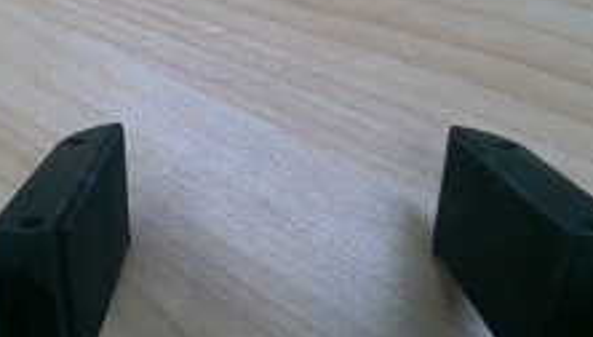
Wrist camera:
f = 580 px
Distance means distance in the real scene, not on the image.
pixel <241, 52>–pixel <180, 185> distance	35 mm
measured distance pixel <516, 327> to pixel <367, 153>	49 mm
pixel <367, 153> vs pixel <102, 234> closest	pixel <102, 234>
